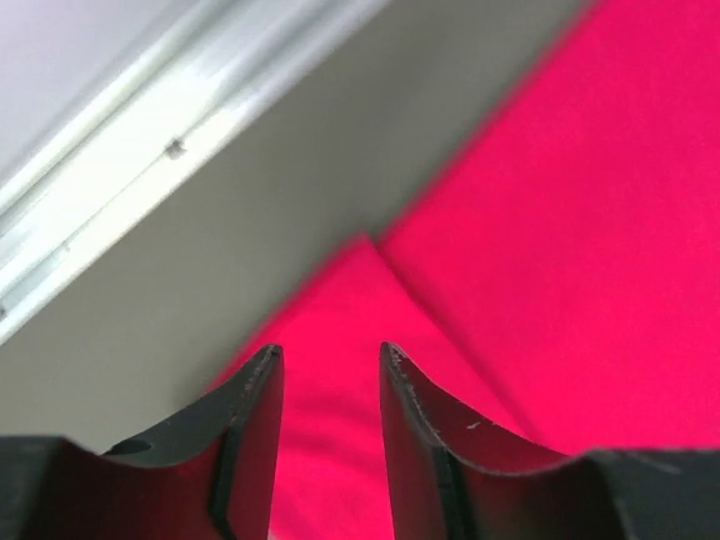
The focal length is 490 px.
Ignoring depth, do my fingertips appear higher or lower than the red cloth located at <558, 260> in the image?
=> lower
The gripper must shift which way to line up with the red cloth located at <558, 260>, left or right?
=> right
